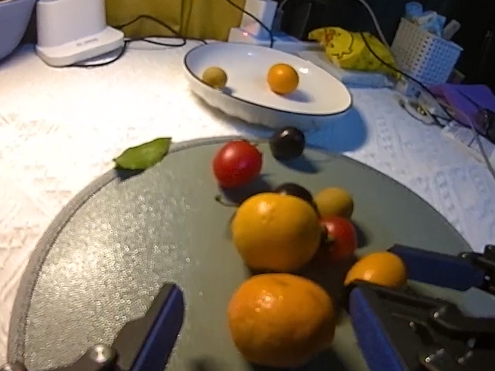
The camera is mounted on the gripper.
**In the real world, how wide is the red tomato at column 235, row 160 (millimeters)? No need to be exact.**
33

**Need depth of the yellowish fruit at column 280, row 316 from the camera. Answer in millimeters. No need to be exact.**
111

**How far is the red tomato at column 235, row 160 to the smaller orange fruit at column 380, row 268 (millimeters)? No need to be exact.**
105

